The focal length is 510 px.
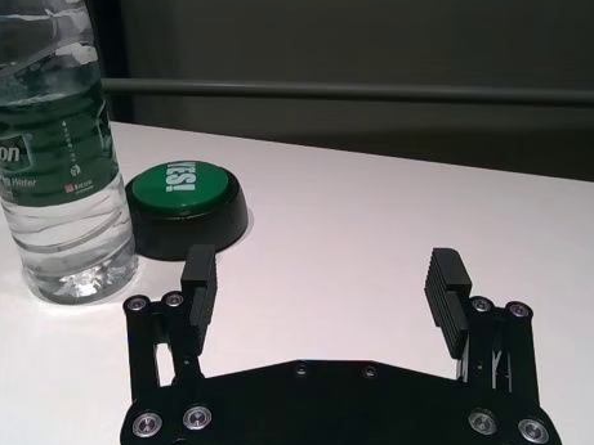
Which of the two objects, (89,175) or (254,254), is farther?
(254,254)

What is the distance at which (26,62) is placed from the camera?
21.3 cm

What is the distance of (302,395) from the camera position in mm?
108

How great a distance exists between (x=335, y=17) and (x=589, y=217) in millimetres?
605

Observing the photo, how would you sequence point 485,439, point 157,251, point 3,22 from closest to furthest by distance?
1. point 485,439
2. point 3,22
3. point 157,251

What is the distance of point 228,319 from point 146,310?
0.467 feet

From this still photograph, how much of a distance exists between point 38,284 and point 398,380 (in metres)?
0.242

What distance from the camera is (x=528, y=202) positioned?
1.257 feet

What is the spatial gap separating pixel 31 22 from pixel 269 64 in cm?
72.6

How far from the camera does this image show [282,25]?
85.9 centimetres

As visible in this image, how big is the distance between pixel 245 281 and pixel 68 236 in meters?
0.102

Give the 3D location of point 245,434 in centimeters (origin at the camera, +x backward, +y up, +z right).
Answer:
(-10.1, -4.1, -1.0)

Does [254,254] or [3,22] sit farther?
[254,254]

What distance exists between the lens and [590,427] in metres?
0.227

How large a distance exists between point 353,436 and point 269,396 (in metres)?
0.019

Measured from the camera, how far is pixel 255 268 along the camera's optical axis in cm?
31.7

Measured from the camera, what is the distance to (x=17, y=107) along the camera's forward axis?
0.220m

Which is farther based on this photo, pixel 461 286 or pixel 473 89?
pixel 473 89

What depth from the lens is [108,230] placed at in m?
0.279

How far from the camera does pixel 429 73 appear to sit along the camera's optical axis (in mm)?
880

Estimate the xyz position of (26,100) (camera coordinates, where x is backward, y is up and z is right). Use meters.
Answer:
(-0.220, 0.054, -0.120)

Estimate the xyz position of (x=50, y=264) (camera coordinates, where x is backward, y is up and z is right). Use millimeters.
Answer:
(-272, -22, -133)

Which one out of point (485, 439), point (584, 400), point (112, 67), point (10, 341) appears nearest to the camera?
point (485, 439)
